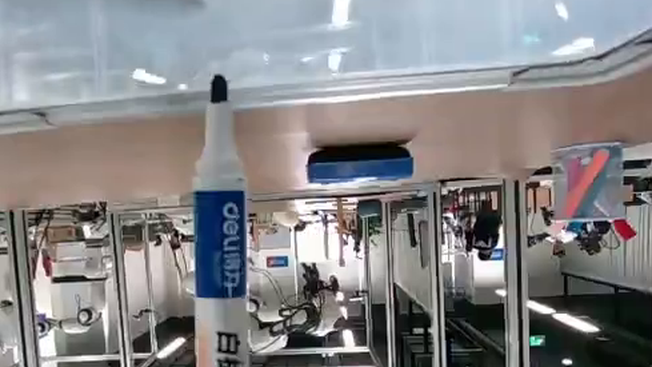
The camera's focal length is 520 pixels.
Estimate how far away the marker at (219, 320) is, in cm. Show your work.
Real span ≈ 1.3 cm
Edges: (196, 321), (247, 320)
Apparent span = √((247 - 196)² + (321 - 320)²) = 51 px
Distance = focal length × real span / apparent span = 520 × 1.3 / 51 = 13.3 cm
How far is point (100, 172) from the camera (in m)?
0.59
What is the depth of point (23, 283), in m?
1.48
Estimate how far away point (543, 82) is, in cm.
23.0
